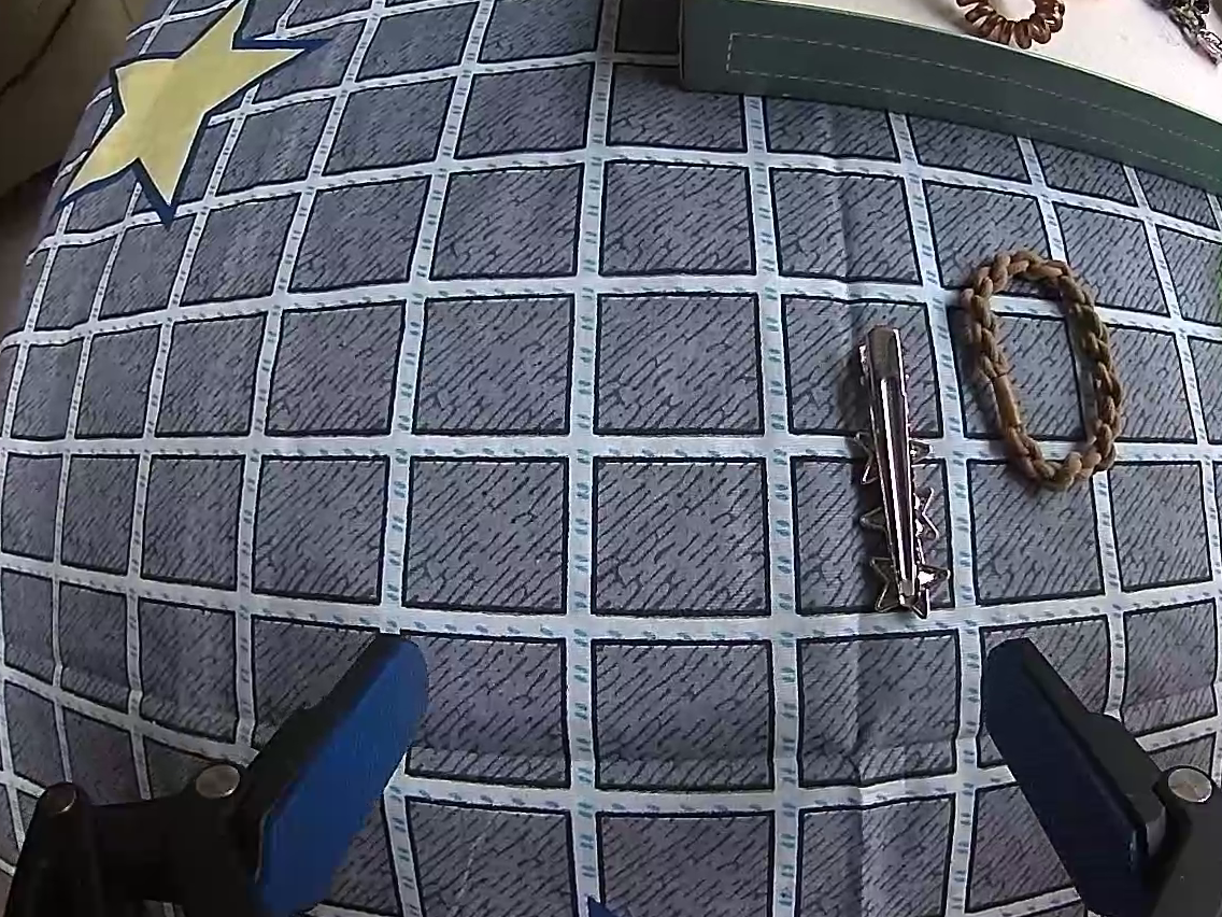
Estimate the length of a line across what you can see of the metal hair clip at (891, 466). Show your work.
Actual size ≈ 6.4 cm
Edges: (870, 328), (913, 611)
Apparent size = √((913 - 870)² + (611 - 328)²) = 286 px
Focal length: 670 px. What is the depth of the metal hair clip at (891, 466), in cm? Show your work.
Distance = focal length · actual size / apparent size = 670 · 6.4 / 286 = 15.0 cm
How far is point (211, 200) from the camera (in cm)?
15.8
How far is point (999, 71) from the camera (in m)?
0.15
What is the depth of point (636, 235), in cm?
15.7
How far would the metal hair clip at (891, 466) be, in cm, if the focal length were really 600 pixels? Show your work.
Distance = focal length · actual size / apparent size = 600 · 6.4 / 286 = 13.4 cm
